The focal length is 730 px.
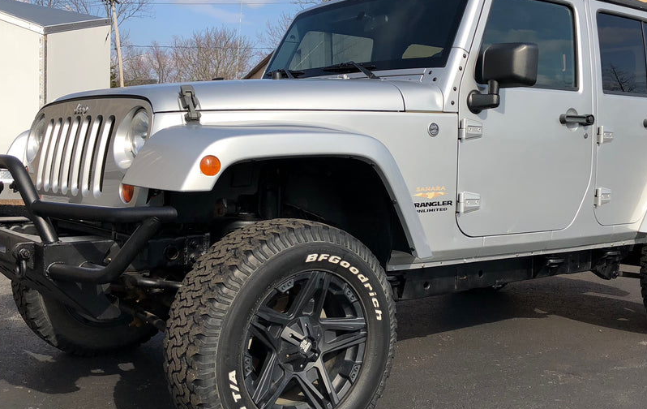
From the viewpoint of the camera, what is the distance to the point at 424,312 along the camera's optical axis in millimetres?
5633

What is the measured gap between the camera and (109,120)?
299 cm

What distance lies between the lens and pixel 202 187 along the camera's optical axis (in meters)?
2.53

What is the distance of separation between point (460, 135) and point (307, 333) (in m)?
1.23

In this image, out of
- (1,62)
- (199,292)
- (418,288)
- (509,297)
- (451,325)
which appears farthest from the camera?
(1,62)

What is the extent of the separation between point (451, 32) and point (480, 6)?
0.23m

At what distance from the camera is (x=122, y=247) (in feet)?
9.06

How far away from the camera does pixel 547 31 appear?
398cm

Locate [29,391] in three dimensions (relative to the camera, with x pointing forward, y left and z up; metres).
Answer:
(3.79, 1.52, -0.97)

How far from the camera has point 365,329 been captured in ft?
9.94

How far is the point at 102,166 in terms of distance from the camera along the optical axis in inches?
116

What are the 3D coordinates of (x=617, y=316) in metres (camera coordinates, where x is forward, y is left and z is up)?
(5.47, -2.26, -0.86)

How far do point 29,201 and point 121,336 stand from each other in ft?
5.56

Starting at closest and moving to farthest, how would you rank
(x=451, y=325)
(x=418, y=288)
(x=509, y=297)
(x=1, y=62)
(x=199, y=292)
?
1. (x=199, y=292)
2. (x=418, y=288)
3. (x=451, y=325)
4. (x=509, y=297)
5. (x=1, y=62)

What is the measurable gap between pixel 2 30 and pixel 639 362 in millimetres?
8058

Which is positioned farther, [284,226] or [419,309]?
[419,309]

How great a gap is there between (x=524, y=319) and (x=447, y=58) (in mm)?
2615

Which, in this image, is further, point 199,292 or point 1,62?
point 1,62

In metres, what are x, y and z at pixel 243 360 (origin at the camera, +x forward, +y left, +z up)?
(2.72, 0.30, -0.58)

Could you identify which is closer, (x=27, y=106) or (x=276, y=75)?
(x=276, y=75)

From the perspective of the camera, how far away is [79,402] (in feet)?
11.9

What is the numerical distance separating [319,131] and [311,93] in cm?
28

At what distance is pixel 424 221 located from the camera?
334 centimetres
